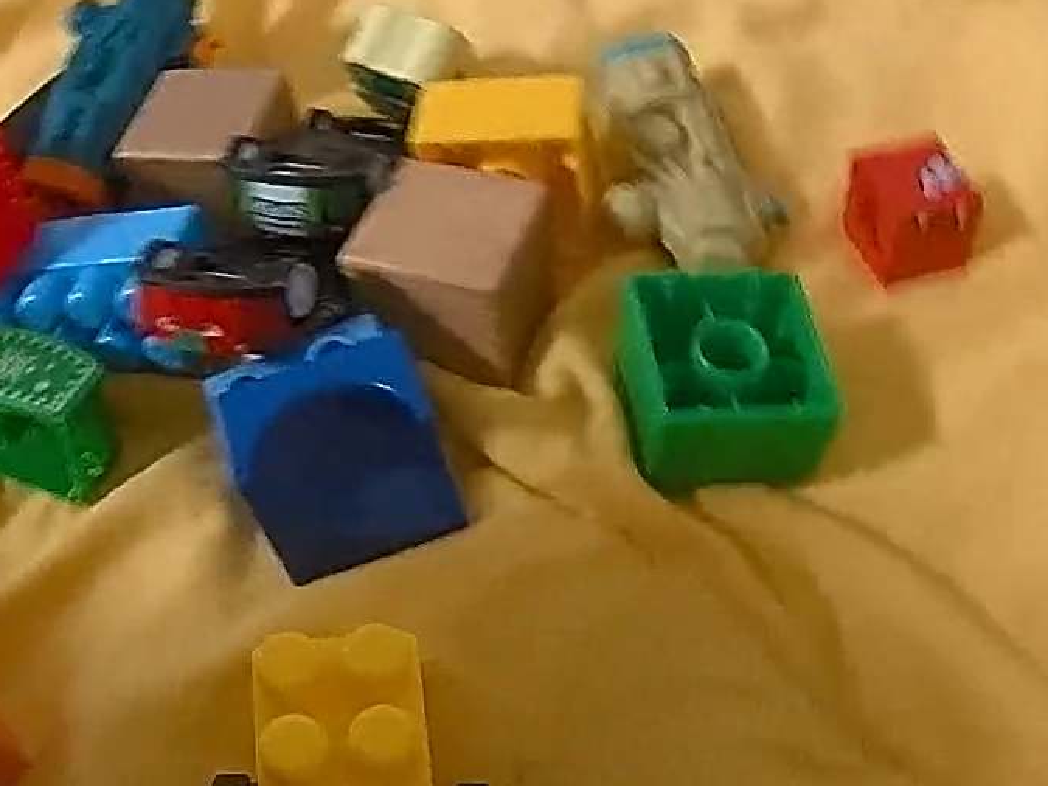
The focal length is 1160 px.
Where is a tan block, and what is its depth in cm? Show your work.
Pixel: (446, 255)
Edge pixels: (364, 217), (547, 304)
Size in the image = sqrt((547 - 364)**2 + (304 - 217)**2) = 203 px
Physical size ~ 3.6 cm
Depth = focal length * physical size / size in the image = 1160 * 3.6 / 203 = 20.6 cm
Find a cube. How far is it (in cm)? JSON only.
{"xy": [912, 213], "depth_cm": 19.1}
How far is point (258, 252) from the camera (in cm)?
20.4
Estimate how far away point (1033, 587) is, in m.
0.162
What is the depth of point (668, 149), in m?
0.211
